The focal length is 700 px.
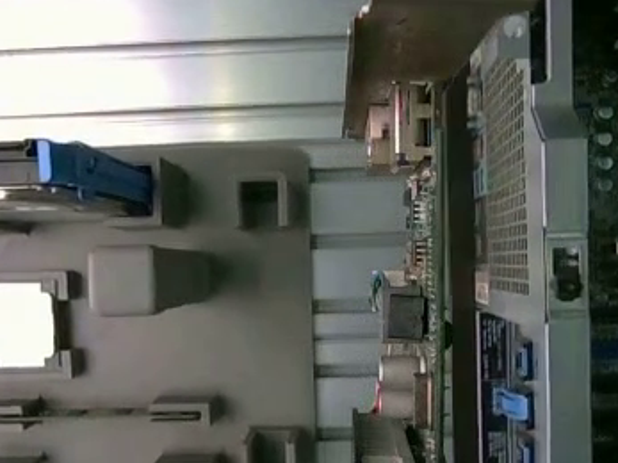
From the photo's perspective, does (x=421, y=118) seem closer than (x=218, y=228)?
Yes

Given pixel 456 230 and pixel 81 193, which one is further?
pixel 456 230

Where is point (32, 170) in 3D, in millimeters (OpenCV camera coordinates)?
(-108, -23, 284)

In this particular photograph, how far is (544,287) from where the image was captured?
25.7 cm

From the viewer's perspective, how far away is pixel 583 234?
25.4 centimetres

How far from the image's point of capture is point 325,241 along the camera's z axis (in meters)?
0.429

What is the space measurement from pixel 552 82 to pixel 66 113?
0.299 m

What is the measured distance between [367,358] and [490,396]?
7.7 centimetres

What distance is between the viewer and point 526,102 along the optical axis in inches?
10.97

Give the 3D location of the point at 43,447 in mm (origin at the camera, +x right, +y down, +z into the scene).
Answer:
(-164, 134, 430)

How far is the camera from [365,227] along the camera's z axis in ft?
1.400

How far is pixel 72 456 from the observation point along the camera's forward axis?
42.9cm

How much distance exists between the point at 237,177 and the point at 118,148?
9.4 centimetres

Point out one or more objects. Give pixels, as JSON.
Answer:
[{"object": "gpu", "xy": [444, 401]}]

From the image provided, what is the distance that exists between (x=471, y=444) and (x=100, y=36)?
33.3 centimetres

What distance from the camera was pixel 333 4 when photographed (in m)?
0.434

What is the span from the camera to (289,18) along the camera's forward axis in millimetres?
436

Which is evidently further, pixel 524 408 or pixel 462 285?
pixel 462 285
